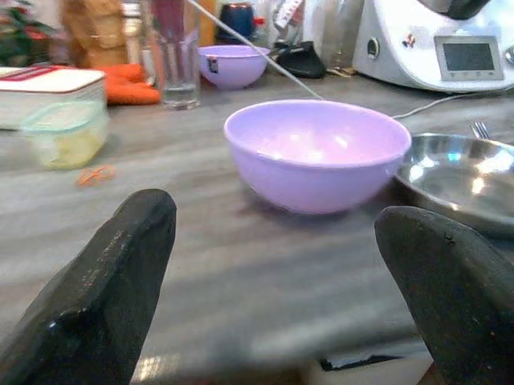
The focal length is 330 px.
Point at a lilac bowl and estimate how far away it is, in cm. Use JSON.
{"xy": [318, 152], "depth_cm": 30.7}
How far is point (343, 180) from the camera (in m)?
0.206
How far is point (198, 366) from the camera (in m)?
0.155
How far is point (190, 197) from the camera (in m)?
0.280
